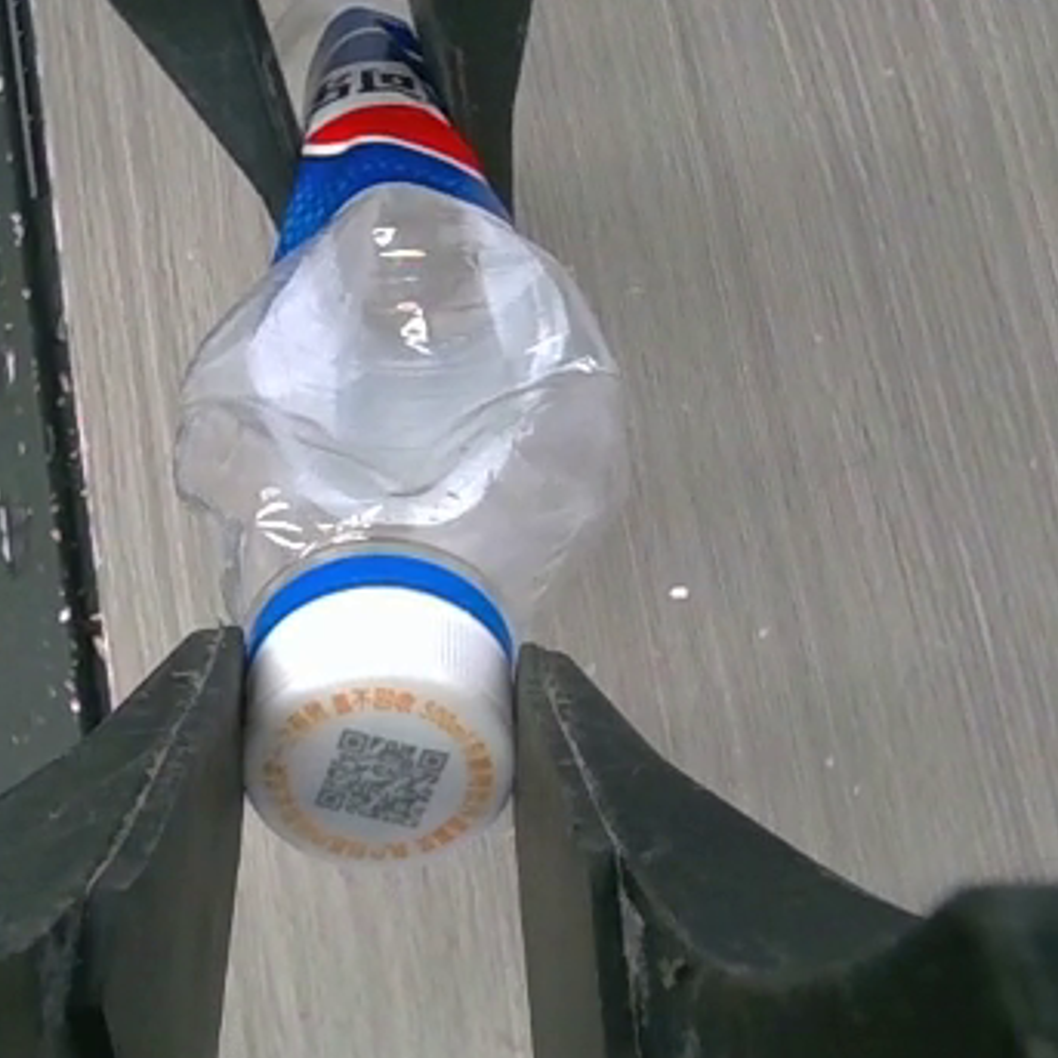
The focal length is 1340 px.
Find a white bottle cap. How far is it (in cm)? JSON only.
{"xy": [384, 701], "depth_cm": 13.7}
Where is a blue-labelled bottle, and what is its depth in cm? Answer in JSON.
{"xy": [402, 393], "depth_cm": 18.1}
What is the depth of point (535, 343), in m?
0.185
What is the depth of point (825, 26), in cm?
45.5
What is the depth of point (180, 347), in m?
0.461
